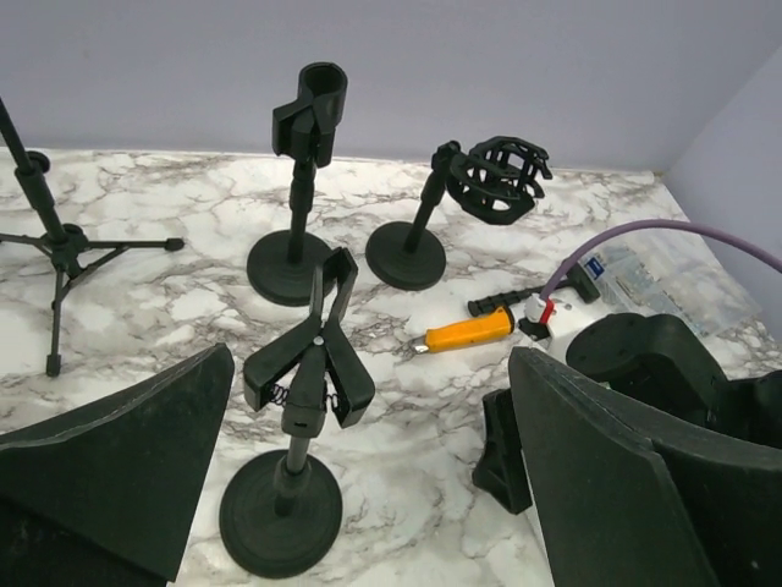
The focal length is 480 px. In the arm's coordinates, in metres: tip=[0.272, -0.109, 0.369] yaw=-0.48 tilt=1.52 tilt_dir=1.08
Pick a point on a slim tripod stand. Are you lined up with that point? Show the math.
Slim tripod stand: pixel (64, 241)
Where the gripper would land if lowered straight down: (349, 415)
Error right in the image ≈ -0.254 m
Error up in the image ≈ 0.245 m
Image right, in the arm's axes = (cos(yaw), sin(yaw)) = (cos(-0.48), sin(-0.48)) = (0.887, -0.462)
Image up, in the arm's axes = (-sin(yaw), cos(yaw)) = (0.462, 0.887)
Move = error right × image right + error up × image up = -0.254 × (0.887, -0.462) + 0.245 × (0.462, 0.887) = (-0.112, 0.335) m
Goal = tip + move = (0.272, -0.109) + (-0.112, 0.335) = (0.160, 0.226) m
Length of the move = √((-0.112)² + 0.335²) = 0.353 m
Lined up (within 0.02 m)? 0.353 ≥ 0.02, so no
